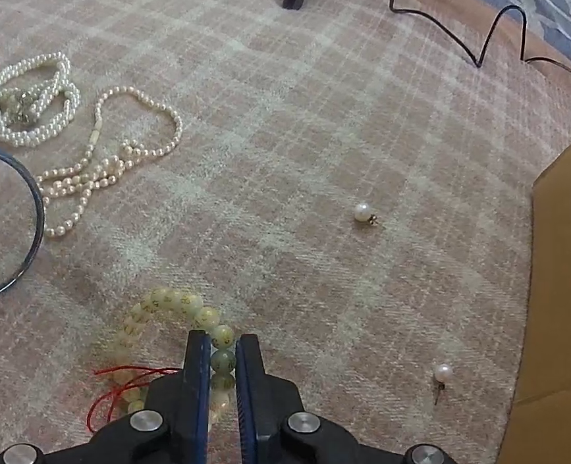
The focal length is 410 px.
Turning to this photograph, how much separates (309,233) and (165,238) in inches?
2.65

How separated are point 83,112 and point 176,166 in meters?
0.070

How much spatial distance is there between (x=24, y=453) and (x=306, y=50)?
0.906 ft

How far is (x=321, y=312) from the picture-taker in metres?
0.176

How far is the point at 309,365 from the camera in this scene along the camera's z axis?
0.538ft

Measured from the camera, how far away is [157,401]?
0.083m

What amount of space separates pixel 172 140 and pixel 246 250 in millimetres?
73

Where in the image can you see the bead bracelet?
(165, 306)

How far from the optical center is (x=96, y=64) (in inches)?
8.92

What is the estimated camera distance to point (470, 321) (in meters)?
0.188

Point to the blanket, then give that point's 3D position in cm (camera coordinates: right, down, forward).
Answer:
(277, 54), at (-0.2, -12.0, 25.7)

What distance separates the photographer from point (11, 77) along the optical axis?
211mm

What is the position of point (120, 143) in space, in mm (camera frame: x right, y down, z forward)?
(-86, -48, 199)

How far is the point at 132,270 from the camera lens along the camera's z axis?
0.168m

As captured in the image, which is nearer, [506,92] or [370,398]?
[370,398]

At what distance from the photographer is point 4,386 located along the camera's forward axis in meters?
0.132

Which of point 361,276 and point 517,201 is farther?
point 517,201

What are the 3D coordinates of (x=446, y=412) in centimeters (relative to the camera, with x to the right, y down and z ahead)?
(7.7, 8.1, 16.4)

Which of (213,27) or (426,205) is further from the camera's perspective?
(213,27)
